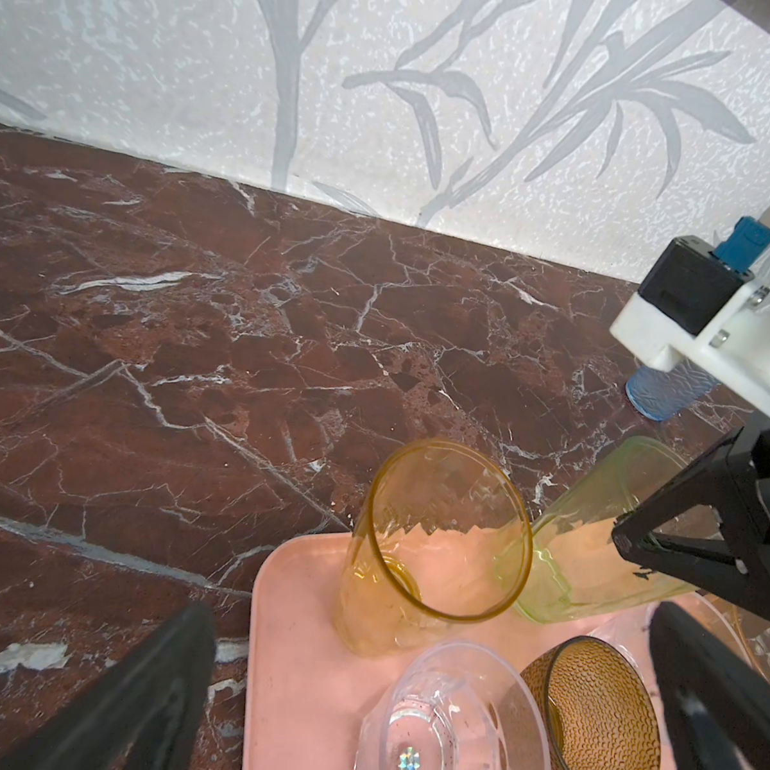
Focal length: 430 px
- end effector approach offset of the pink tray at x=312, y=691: 95 mm.
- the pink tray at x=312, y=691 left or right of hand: Left.
